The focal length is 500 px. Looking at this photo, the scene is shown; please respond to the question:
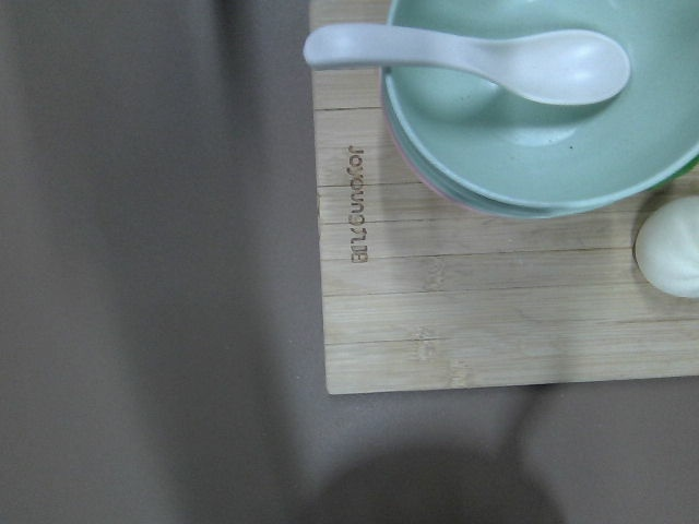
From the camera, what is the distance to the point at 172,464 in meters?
0.341

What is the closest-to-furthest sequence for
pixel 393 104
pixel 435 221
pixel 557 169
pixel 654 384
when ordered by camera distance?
1. pixel 393 104
2. pixel 557 169
3. pixel 435 221
4. pixel 654 384

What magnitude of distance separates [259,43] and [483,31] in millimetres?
142

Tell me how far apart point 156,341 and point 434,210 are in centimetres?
19.8

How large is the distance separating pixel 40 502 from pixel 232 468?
13.3 centimetres

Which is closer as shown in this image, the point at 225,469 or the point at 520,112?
the point at 520,112

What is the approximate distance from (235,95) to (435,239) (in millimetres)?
153

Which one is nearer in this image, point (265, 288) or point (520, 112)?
point (520, 112)

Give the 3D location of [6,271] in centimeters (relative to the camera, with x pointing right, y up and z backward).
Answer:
(-22.1, -0.7, -32.3)

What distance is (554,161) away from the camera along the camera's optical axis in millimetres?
237

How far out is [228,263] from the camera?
32.6cm

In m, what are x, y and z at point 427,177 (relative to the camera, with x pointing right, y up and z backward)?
(0.035, 0.038, -0.229)

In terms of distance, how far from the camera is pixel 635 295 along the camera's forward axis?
1.045ft

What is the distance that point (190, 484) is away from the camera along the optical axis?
1.125ft

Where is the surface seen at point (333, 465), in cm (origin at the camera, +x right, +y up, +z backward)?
(-1.2, -14.0, -34.4)

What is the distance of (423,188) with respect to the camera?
1.006 feet

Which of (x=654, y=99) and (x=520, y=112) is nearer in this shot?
(x=654, y=99)

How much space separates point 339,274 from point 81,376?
0.605 feet

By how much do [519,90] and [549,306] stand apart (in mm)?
148

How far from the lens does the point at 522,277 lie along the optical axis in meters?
0.315

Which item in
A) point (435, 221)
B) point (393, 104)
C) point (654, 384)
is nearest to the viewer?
point (393, 104)

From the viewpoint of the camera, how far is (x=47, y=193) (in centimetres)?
31.8

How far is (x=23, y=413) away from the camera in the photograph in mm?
334
